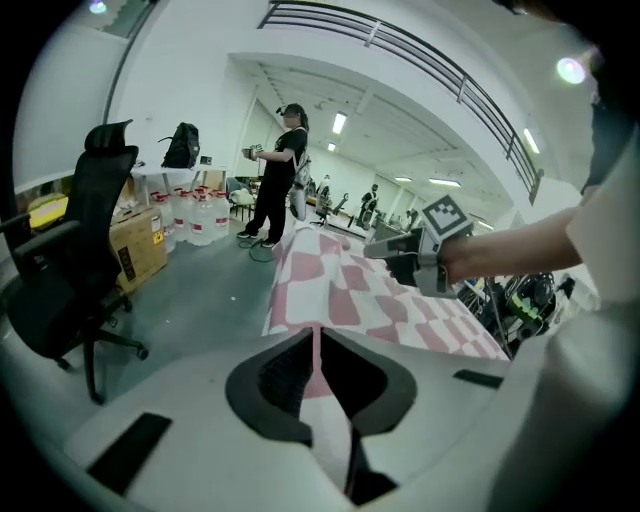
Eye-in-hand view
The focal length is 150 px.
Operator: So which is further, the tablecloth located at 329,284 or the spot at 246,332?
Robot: the spot at 246,332
